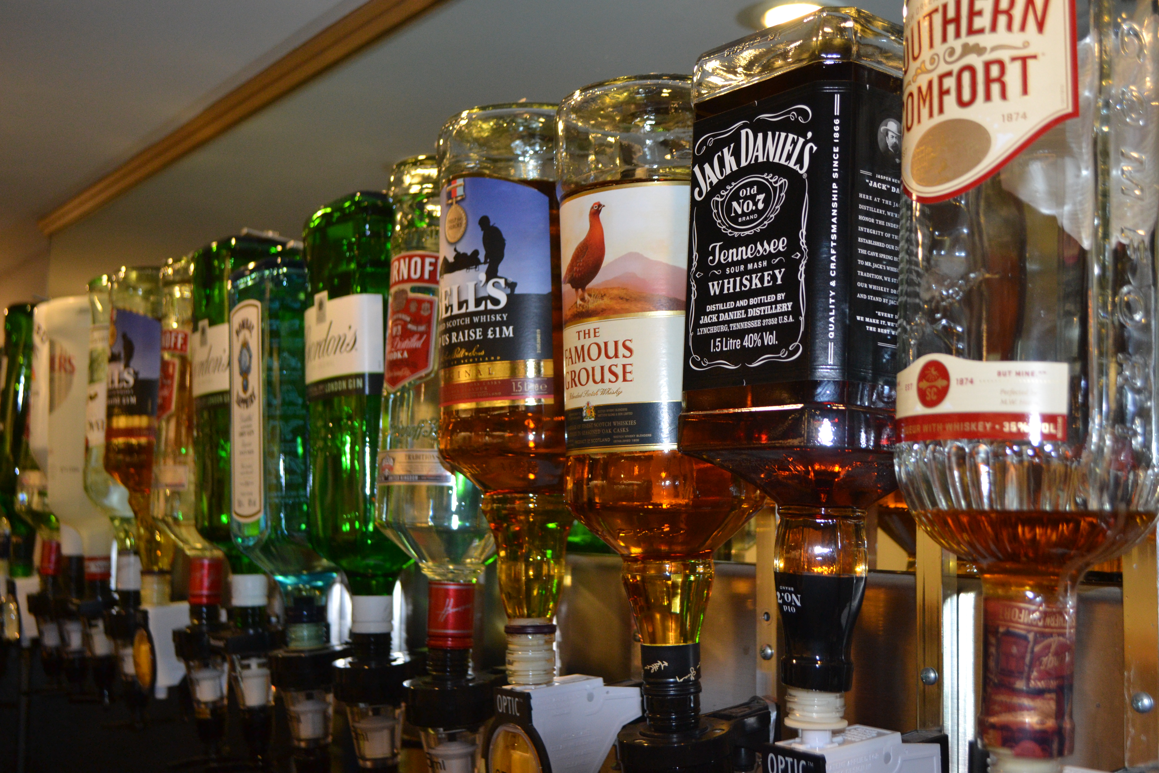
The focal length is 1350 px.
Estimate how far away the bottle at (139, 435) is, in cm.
140.7
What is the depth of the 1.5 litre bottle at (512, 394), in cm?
82.2
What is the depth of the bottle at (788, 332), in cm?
62.9
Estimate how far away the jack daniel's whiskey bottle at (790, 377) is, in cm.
62.9
